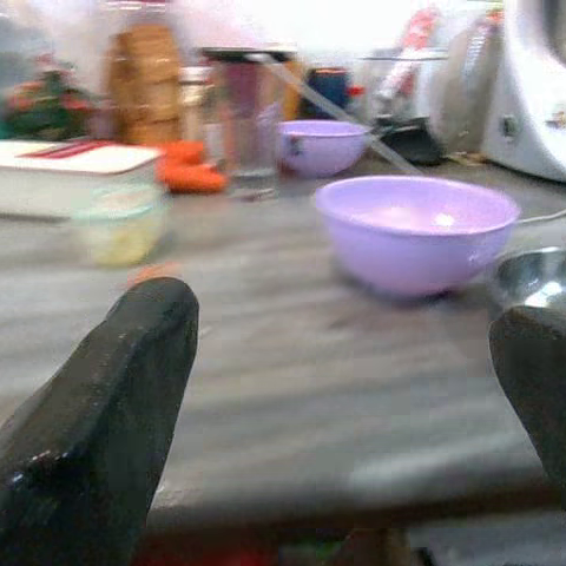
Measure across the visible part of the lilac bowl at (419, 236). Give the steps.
Actual span ≈ 12.1 cm
Opposite edges: (329, 236), (508, 236)
Span in pixels = 508 − 329 = 179 px
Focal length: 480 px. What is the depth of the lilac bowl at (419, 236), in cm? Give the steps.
Distance = focal length × actual span ÷ span in pixels = 480 × 12.1 ÷ 179 = 32.4 cm
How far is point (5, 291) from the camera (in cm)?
35.2
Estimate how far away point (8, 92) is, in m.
0.623
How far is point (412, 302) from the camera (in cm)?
34.9
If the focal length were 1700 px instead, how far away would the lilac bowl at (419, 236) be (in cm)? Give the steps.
Distance = focal length × actual span ÷ span in pixels = 1700 × 12.1 ÷ 179 = 114.9 cm
